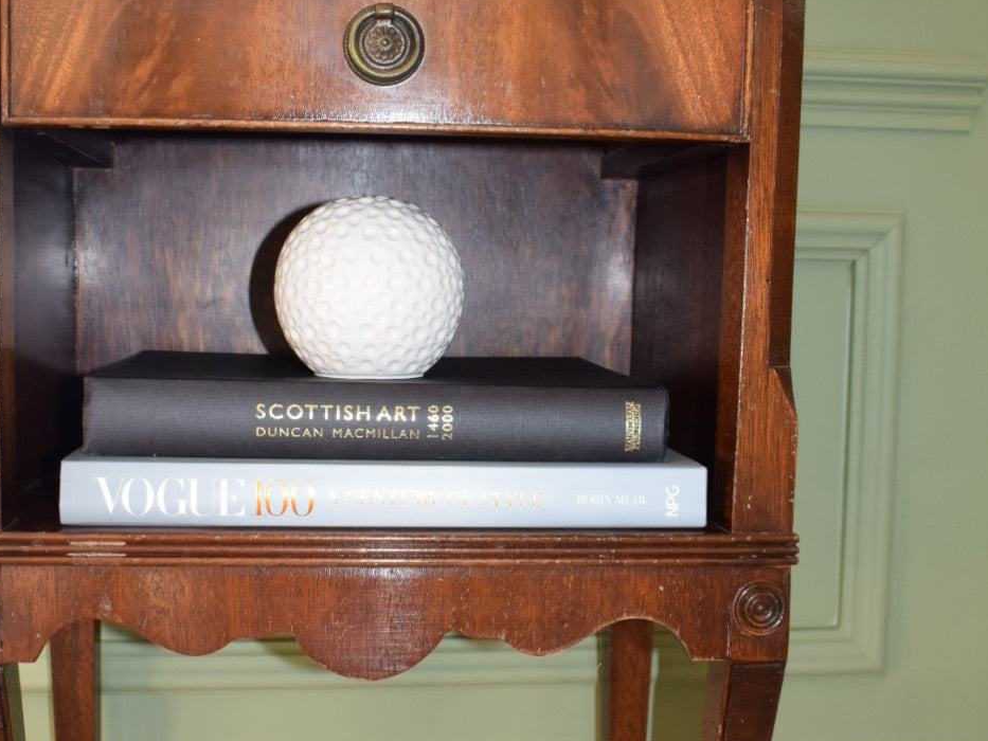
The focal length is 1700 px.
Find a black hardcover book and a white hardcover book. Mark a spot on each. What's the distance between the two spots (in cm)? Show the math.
Black hardcover book: pixel (373, 411), depth ≈ 83.0 cm
White hardcover book: pixel (374, 492), depth ≈ 81.9 cm
Gap in the image plane ≈ 3.9 cm
Depth gap = 83.0 − 81.9 = 1.1 cm
Total distance = √(gap in the image plane² + depth gap²) = √(3.9² + 1.1²) = 4.1 cm
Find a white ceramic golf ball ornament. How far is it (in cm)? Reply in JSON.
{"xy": [369, 289], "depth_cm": 85.8}
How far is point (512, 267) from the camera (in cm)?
106.9
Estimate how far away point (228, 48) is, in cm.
79.5
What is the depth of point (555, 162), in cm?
106.4
